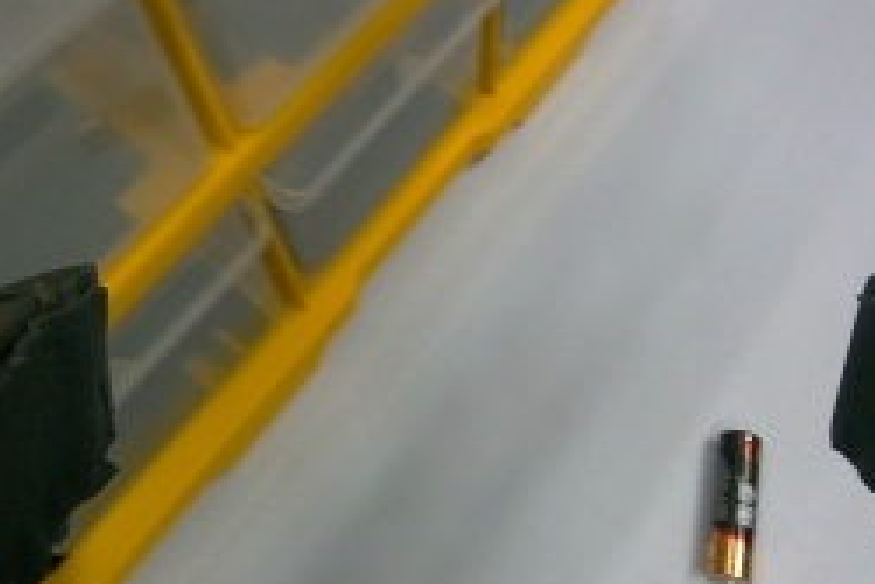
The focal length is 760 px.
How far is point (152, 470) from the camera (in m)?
0.253
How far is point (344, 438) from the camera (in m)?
0.278
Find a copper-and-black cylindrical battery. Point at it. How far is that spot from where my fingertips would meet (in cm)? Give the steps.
Where the fingertips would meet: pixel (471, 317), depth ≈ 11.2 cm
Copper-and-black cylindrical battery: pixel (740, 445), depth ≈ 25.5 cm
Forward = object depth − fingertip depth = 25.5 − 11.2 = 14.3 cm
Right of the fingertips ≈ 10.5 cm
Down from the fingertips ≈ 5.2 cm
Straight-line distance = √(forward² + right² + down²) = √(14.3² + 10.5² + 5.2²) = 18.5 cm
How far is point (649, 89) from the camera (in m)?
0.341
